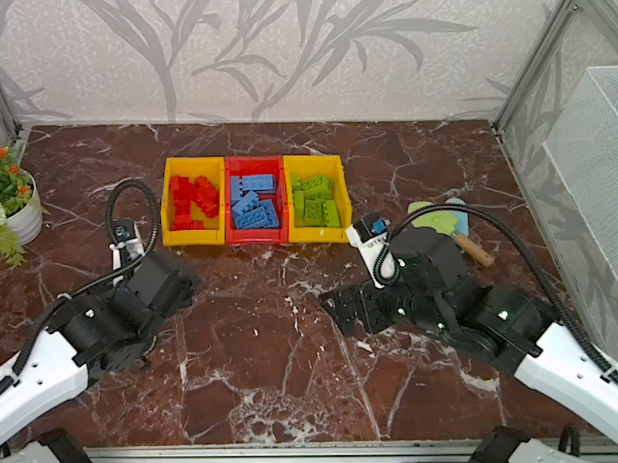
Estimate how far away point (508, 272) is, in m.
0.987
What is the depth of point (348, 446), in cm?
81.5
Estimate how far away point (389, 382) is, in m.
0.856
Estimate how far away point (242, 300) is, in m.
0.949
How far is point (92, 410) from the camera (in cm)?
82.7
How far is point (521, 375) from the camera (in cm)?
51.2
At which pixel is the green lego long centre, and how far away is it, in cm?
(309, 210), 104.4 cm
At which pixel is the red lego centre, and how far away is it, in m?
(185, 192), 1.040 m
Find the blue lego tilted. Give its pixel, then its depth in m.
(252, 212), 1.033 m
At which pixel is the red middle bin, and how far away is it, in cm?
(237, 167), 111.2 cm
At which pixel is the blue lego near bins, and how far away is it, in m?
(249, 182), 1.085 m
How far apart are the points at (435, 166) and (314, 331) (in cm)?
49.5
